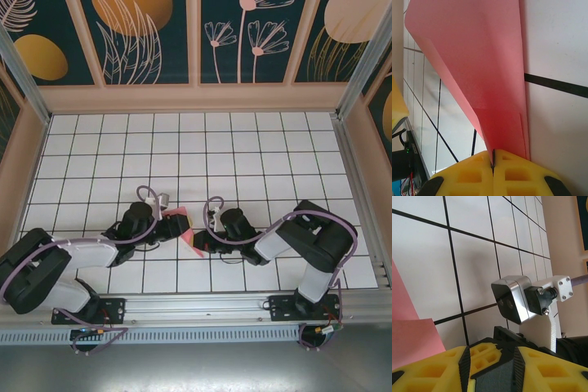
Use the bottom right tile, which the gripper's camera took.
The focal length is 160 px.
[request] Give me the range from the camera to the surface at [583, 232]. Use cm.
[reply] 59.4 cm from the camera.
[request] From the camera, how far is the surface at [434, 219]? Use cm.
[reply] Roughly 16.8 cm.
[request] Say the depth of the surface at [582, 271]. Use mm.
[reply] 606 mm, roughly.
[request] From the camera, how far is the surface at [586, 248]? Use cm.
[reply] 59.3 cm, roughly.
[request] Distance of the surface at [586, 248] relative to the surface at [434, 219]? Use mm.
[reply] Estimated: 602 mm.
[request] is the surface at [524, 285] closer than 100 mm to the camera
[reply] no
